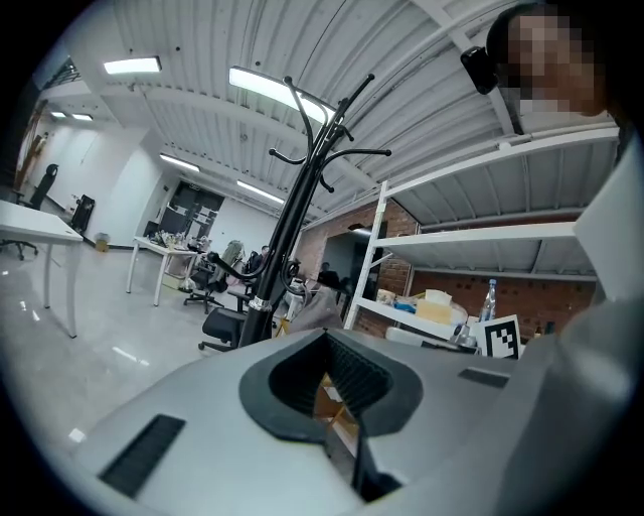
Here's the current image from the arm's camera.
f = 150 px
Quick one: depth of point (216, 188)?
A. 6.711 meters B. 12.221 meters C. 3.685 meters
C
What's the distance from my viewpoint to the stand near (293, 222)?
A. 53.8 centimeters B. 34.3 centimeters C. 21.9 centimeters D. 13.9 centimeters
B
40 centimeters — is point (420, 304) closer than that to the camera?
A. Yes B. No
B
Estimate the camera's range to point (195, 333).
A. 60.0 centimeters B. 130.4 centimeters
B
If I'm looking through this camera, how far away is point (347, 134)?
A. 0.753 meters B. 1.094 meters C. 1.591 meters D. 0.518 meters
D
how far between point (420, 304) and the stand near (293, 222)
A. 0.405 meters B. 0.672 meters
B
